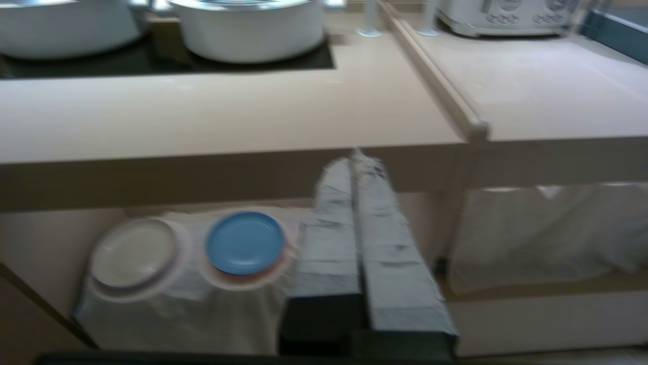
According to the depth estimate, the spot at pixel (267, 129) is 49.5 cm from the camera.
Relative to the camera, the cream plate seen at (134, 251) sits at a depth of 82.9 cm.
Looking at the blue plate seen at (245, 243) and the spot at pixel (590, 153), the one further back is the blue plate seen at (245, 243).
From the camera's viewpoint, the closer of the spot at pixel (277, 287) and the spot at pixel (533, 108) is the spot at pixel (533, 108).
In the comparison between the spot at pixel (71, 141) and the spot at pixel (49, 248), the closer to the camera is the spot at pixel (71, 141).
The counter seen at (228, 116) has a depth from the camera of 52.3 cm.
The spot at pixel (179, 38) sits 78.4 cm from the camera.
